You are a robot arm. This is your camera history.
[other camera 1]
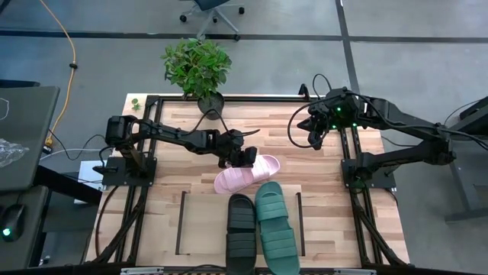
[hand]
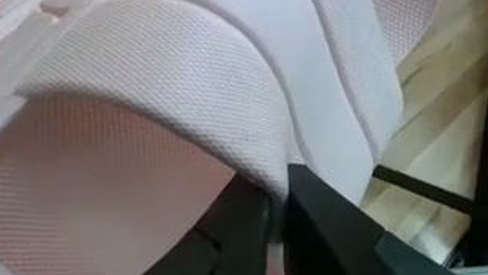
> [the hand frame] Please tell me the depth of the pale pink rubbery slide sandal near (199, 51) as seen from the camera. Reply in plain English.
From the lens, the pale pink rubbery slide sandal near (199, 51) is about 3.7 inches away.
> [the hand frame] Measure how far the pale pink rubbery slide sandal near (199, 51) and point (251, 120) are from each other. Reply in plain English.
A straight line from the pale pink rubbery slide sandal near (199, 51) to point (251, 120) would be 0.6 inches long.
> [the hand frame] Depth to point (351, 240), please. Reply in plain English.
Relative to the camera, point (351, 240) sits at a depth of 2.8 inches.
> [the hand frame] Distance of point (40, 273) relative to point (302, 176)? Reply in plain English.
Between point (302, 176) and point (40, 273), the distance is 2.9 inches.
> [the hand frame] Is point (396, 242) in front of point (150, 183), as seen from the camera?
yes
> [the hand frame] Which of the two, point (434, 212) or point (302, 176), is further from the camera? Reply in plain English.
Comparing point (302, 176) and point (434, 212), the more distant object is point (434, 212).
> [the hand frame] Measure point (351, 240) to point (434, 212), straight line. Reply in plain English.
A straight line from point (351, 240) to point (434, 212) would be 18.0 inches long.
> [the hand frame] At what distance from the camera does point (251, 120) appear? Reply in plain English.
The photo places point (251, 120) at a depth of 3.8 inches.
